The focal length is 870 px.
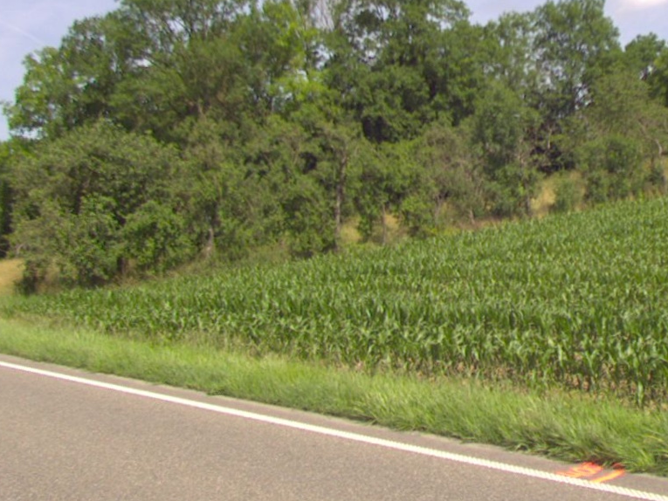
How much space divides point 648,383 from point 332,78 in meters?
52.0

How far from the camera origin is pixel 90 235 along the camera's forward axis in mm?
36810

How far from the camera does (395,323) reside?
54.1 ft

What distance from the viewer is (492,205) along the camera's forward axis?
149 feet

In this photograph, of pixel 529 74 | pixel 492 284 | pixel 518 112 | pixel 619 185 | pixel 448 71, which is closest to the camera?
pixel 492 284

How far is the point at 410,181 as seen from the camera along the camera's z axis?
42855mm

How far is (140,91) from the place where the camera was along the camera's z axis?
65558mm

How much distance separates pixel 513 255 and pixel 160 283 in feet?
50.1

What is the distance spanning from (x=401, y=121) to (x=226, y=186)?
26203 mm

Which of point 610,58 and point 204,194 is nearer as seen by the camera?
point 204,194

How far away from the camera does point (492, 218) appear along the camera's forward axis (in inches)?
1781

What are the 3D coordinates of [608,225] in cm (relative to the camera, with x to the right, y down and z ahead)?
(1216, -107, 3742)

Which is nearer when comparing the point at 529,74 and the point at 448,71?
the point at 448,71

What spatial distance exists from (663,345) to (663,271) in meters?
8.16

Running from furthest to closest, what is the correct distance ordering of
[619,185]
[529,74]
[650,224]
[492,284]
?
1. [529,74]
2. [619,185]
3. [650,224]
4. [492,284]

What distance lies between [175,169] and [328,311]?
2468 cm

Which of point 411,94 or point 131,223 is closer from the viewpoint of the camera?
point 131,223

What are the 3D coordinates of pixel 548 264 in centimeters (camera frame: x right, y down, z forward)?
(657, 44, 2598)

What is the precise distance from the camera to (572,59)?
6811 cm

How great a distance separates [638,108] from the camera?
5310 cm

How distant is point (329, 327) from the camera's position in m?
18.2

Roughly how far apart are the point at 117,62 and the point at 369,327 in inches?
2126

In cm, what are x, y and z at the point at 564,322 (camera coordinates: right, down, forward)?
(413, 126, 1521)
